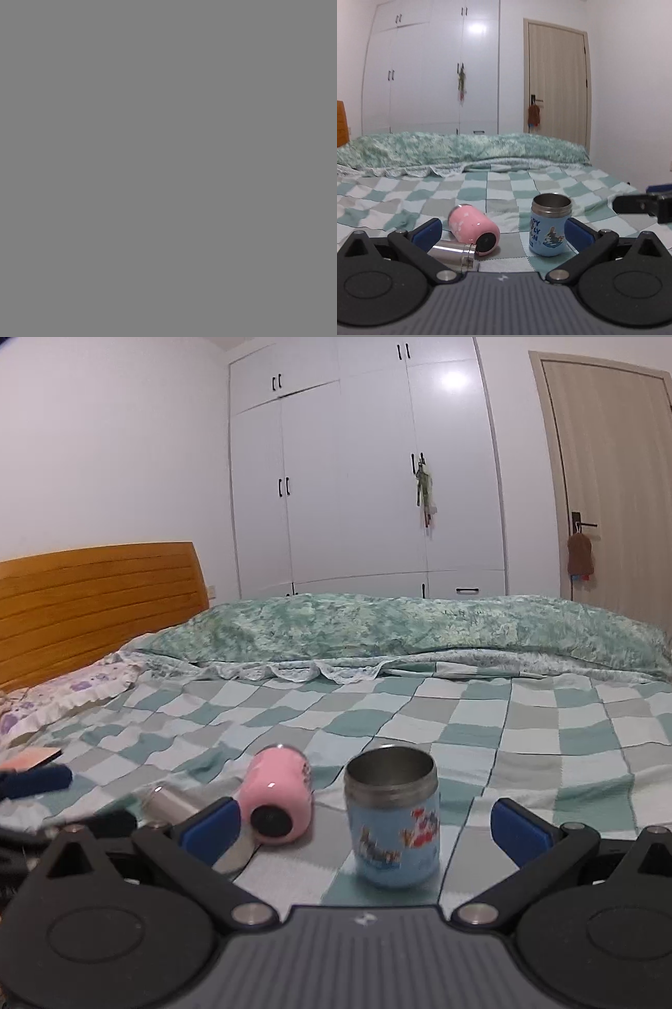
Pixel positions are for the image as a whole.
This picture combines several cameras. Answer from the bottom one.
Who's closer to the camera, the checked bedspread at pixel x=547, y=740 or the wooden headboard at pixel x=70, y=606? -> The checked bedspread.
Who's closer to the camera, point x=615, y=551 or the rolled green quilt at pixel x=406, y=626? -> The rolled green quilt at pixel x=406, y=626.
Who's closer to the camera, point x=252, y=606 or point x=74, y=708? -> Point x=74, y=708.
